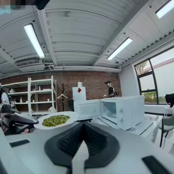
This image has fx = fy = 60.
Input: Depth estimate for the point at <75, 59>, please.
Output: 2.7 m
Input: Depth of the plate at pixel <69, 118> from the viewer?
Output: 0.2 m
Input: Which sits in front relative to the camera, the point at <114, 125> or the microwave at pixel <126, 109>?
Output: the microwave at pixel <126, 109>
Input: depth from camera for the point at <58, 109>
Output: 2.4 m
Input: How far is it from the microwave at pixel <126, 109> over to the plate at pixel <69, 118>?
Output: 0.4 m
Input: Which sits further from the lens, the point at <114, 72> or the point at <57, 59>?
Output: the point at <114, 72>
